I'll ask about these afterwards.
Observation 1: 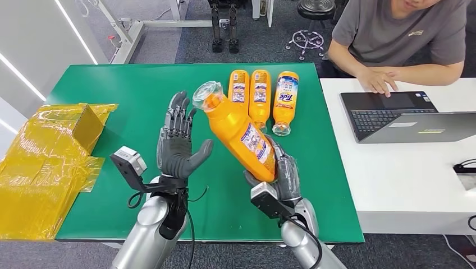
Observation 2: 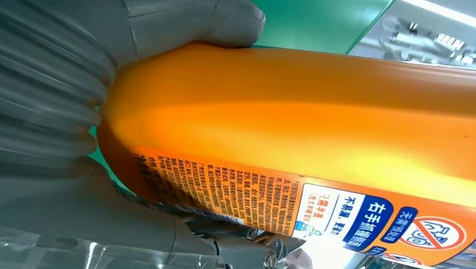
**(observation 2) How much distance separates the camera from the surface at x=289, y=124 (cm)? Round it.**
7 cm.

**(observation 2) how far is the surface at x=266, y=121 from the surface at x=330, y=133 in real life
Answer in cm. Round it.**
That's roughly 2 cm.

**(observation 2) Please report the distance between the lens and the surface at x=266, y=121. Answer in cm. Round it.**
Approximately 8 cm.

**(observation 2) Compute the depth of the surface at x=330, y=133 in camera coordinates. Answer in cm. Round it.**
Close to 7 cm.

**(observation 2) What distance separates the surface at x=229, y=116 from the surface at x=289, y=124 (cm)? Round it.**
~2 cm

